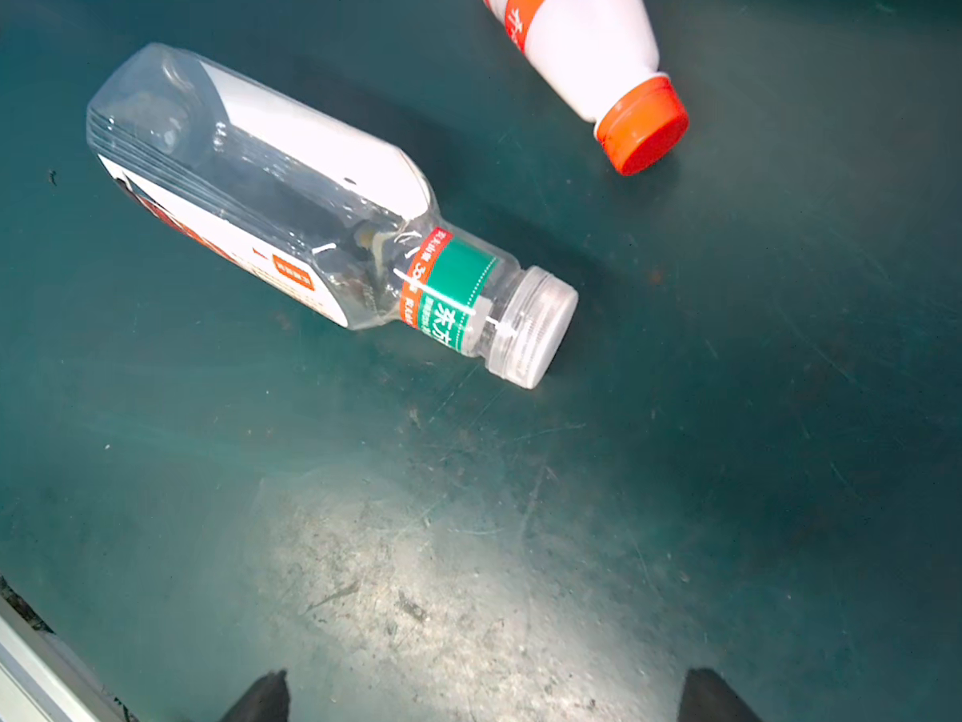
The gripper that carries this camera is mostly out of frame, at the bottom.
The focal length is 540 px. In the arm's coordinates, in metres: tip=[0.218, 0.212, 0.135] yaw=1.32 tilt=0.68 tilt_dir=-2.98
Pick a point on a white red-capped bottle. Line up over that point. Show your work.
White red-capped bottle: pixel (564, 0)
Going straight down, the gripper lands at: (565, 583)
Error right in the image ≈ 0.011 m
Error up in the image ≈ 0.198 m
Image right, in the arm's axes = (cos(yaw), sin(yaw)) = (cos(1.32), sin(1.32)) = (0.248, 0.969)
Image up, in the arm's axes = (-sin(yaw), cos(yaw)) = (-0.969, 0.248)
Move = error right × image right + error up × image up = 0.011 × (0.248, 0.969) + 0.198 × (-0.969, 0.248) = (-0.189, 0.060) m
New position = tip + move = (0.218, 0.212) + (-0.189, 0.060) = (0.029, 0.272) m
Length of the move = √((-0.189)² + 0.060²) = 0.198 m
Lined up before moving (within 0.02 m)? 0.198 ≥ 0.02, so no
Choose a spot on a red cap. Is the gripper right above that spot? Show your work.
Red cap: pixel (639, 130)
Going straight down, the gripper lands at: (565, 583)
Error right in the image ≈ 0.036 m
Error up in the image ≈ 0.154 m
Image right, in the arm's axes = (cos(yaw), sin(yaw)) = (cos(1.32), sin(1.32)) = (0.248, 0.969)
Image up, in the arm's axes = (-sin(yaw), cos(yaw)) = (-0.969, 0.248)
Move = error right × image right + error up × image up = 0.036 × (0.248, 0.969) + 0.154 × (-0.969, 0.248) = (-0.140, 0.073) m
New position = tip + move = (0.218, 0.212) + (-0.140, 0.073) = (0.078, 0.285) m
Length of the move = √((-0.140)² + 0.073²) = 0.158 m
Lined up (within 0.02 m)? 0.158 ≥ 0.02, so no
